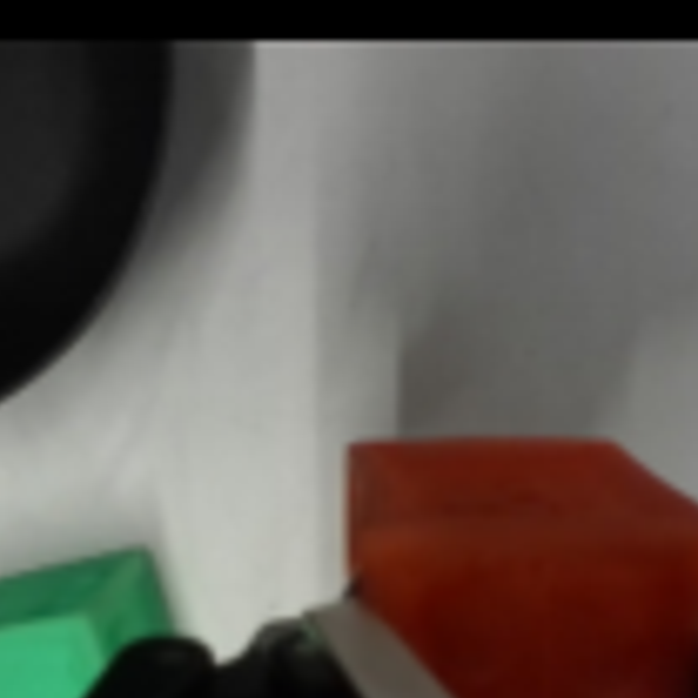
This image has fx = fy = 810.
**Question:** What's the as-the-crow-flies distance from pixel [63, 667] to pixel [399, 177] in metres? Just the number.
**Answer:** 0.159

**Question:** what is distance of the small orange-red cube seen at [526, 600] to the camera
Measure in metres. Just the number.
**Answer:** 0.114

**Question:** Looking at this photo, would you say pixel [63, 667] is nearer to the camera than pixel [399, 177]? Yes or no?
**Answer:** Yes

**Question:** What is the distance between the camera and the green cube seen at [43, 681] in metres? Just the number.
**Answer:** 0.200

